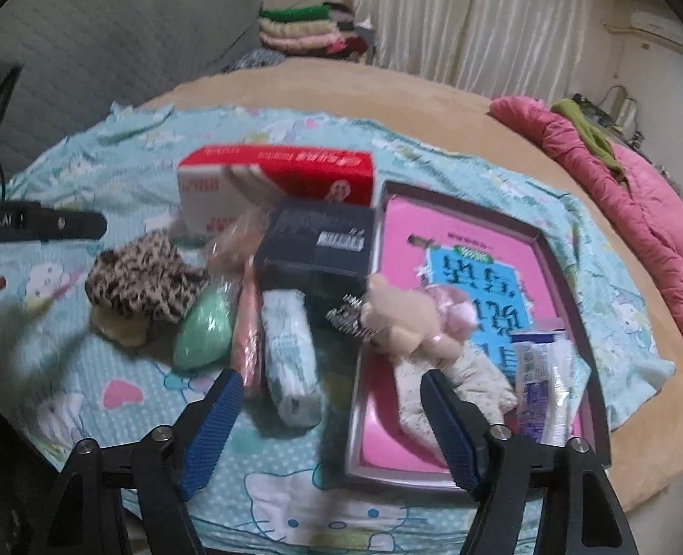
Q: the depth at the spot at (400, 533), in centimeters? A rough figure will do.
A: 13 cm.
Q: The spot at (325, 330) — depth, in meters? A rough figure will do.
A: 0.23 m.
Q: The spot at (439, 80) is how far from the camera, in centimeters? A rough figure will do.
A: 219 cm.
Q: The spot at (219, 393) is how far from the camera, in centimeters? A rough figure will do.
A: 9 cm.
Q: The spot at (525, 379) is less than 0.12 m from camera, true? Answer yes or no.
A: No.
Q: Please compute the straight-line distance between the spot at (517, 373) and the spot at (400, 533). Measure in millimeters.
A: 139 mm.
